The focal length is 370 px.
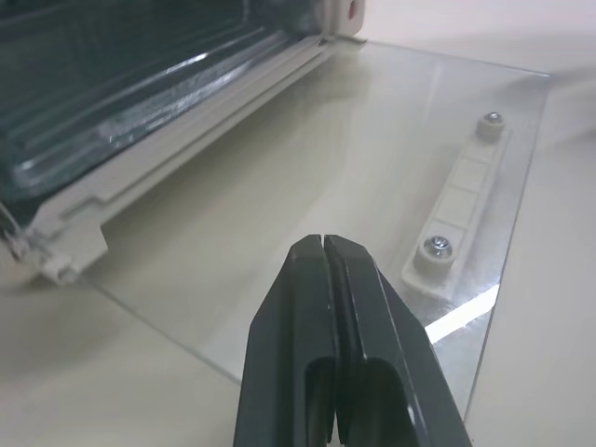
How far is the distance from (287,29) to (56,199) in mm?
220

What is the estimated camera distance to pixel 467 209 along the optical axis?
178 mm

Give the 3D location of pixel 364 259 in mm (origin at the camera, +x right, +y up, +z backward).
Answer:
(14, -7, -76)

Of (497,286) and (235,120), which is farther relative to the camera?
(235,120)

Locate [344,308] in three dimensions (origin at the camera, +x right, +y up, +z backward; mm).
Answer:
(8, -15, -66)

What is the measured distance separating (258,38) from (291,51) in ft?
0.113

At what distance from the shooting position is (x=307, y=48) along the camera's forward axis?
0.270 m

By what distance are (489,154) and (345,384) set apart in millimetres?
198

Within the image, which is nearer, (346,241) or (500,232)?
(346,241)

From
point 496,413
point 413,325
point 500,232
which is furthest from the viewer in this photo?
point 500,232

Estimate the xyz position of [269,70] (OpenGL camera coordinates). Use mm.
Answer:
(-18, 98, -231)

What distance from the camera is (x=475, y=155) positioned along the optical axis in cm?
21.4

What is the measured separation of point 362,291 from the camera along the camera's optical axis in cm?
6.9

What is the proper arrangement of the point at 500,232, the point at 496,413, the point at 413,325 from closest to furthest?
the point at 413,325, the point at 496,413, the point at 500,232

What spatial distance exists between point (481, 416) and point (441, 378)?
7.9cm

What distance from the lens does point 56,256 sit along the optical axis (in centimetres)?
13.1

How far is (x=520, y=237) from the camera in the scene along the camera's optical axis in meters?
0.169

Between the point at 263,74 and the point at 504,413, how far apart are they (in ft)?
0.682

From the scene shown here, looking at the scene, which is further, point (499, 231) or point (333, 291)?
point (499, 231)

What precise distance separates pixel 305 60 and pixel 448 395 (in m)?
0.253

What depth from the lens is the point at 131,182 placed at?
15.0 centimetres

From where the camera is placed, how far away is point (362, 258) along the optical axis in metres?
0.077

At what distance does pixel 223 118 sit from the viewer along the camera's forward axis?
0.634 feet
